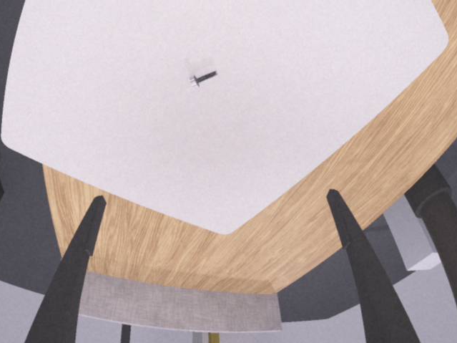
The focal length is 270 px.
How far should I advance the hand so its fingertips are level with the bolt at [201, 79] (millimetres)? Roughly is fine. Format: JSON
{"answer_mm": 139}

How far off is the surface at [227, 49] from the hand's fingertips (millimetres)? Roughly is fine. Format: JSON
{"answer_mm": 149}

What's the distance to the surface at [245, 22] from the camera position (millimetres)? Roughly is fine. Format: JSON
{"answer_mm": 197}

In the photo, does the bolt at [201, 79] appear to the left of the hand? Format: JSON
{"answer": true}

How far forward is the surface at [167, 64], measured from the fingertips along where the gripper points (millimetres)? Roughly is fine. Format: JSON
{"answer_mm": 147}

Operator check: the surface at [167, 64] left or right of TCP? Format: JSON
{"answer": "left"}

